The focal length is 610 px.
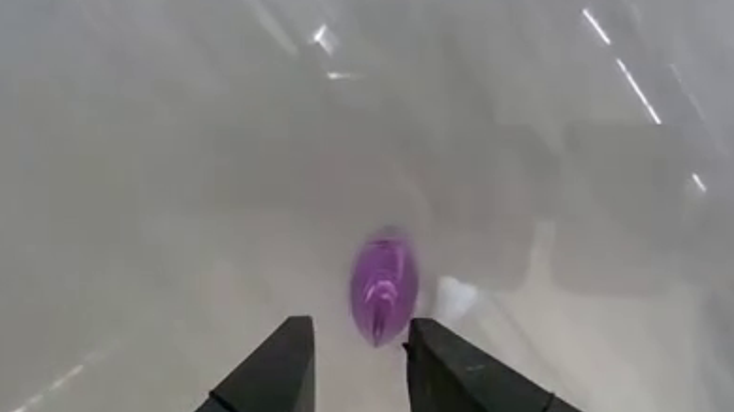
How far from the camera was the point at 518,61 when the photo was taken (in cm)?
12.6

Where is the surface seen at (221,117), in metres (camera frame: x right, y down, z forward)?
(-0.032, -0.019, 0.133)

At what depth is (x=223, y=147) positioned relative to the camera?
0.13 metres

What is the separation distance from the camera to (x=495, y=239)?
0.443ft

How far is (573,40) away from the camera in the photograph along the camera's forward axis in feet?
0.41

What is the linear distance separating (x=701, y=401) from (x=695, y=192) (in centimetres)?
4.8

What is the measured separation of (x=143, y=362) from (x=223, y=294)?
0.03m

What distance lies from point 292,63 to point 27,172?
0.223 feet

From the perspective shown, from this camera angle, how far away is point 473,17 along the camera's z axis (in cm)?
12.5

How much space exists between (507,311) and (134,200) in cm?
8.8

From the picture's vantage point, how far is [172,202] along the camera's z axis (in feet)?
0.45

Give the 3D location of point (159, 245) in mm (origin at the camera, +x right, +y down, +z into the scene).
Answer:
(-49, 9, 141)

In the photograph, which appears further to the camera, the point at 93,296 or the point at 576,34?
the point at 93,296

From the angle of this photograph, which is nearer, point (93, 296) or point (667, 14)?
point (667, 14)

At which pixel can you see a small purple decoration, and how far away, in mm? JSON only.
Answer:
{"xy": [379, 286], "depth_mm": 135}

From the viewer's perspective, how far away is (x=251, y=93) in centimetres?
13.1

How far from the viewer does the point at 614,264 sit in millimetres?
134
